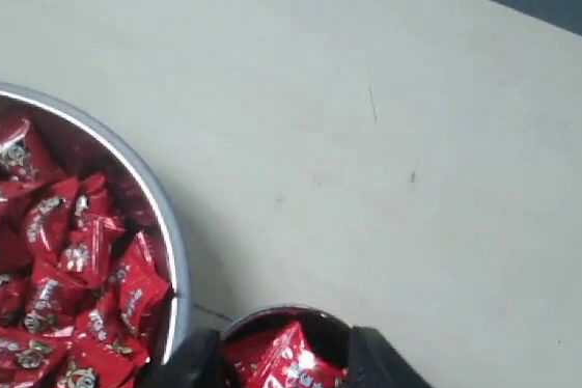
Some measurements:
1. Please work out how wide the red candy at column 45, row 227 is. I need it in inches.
0.8 inches
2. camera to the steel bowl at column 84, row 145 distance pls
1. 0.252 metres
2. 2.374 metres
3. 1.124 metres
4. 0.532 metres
1
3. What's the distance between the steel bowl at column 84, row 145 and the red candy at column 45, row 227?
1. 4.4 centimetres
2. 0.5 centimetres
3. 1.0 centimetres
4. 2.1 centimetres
1
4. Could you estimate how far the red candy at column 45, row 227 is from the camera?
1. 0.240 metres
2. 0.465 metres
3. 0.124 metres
1
